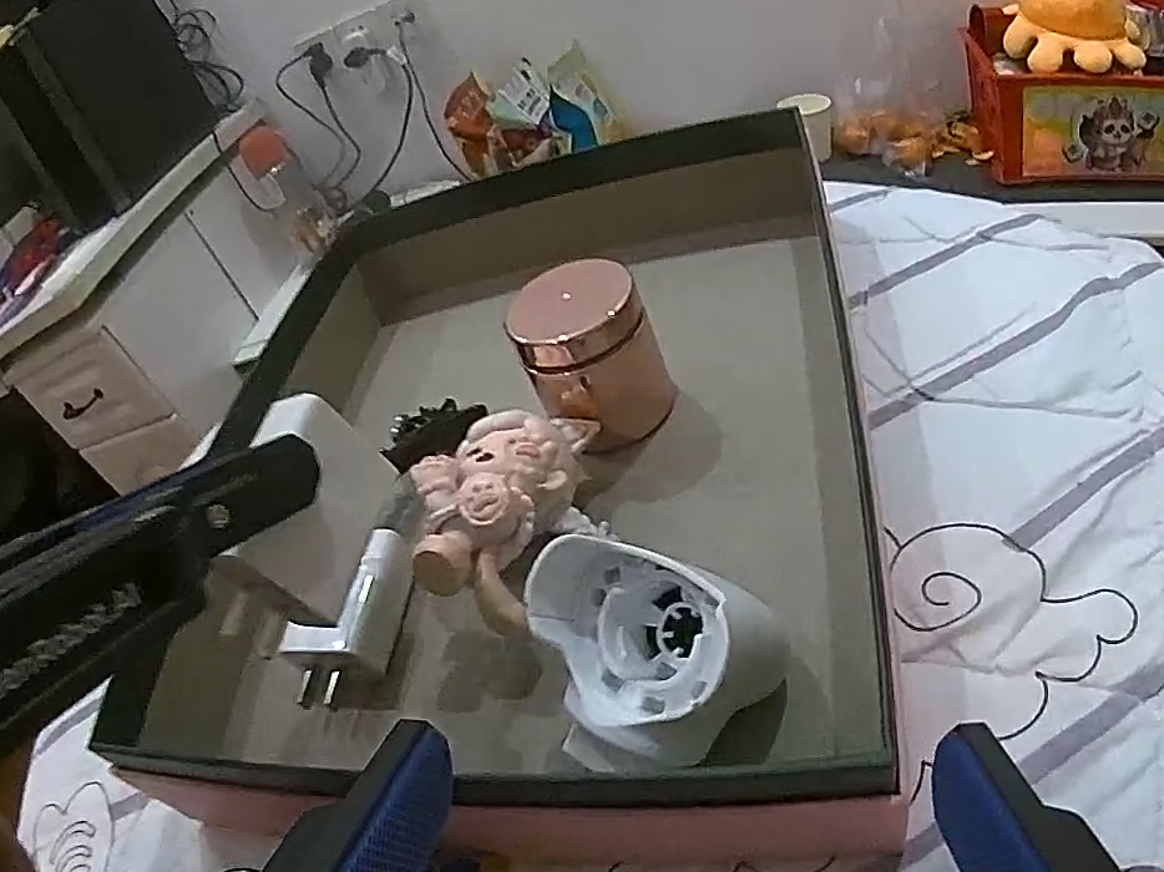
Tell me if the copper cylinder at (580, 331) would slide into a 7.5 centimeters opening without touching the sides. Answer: yes
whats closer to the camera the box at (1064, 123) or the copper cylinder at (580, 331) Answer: When the box at (1064, 123) and the copper cylinder at (580, 331) are compared by distance to the camera, the closer is the copper cylinder.
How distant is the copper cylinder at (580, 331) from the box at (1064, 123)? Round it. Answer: The 3D distance between the box at (1064, 123) and the copper cylinder at (580, 331) comes to 87 centimeters.
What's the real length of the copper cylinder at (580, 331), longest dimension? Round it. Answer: The real-world length of the copper cylinder at (580, 331) comes to approximately 7 centimeters.
